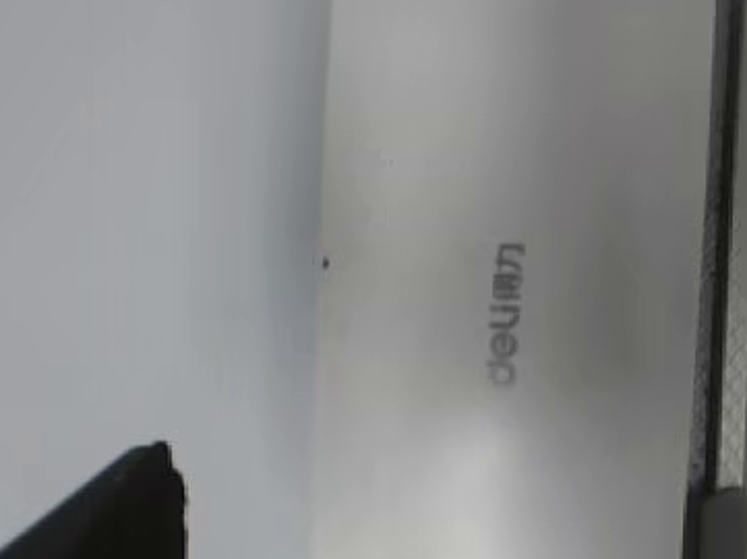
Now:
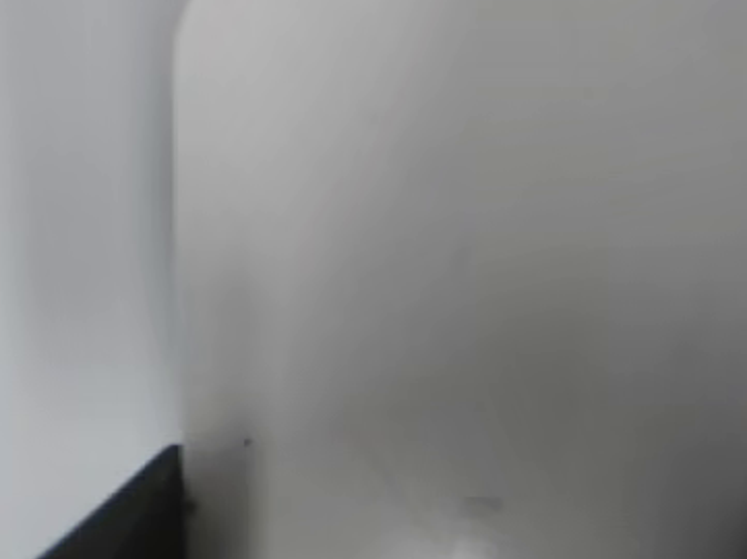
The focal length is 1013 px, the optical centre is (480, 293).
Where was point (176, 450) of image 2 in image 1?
on the gripper
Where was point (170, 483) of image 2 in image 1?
on the gripper
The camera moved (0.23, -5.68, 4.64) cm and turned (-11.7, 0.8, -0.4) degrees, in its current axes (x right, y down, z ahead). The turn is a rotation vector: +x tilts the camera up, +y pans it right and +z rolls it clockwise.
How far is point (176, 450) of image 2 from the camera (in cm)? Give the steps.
Same point in image 1: it moves with the camera, so can't triangulate
Depth ≈ 11.4 cm
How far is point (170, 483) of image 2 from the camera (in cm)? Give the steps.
Same point in image 1: it moves with the camera, so can't triangulate
Depth ≈ 10.5 cm
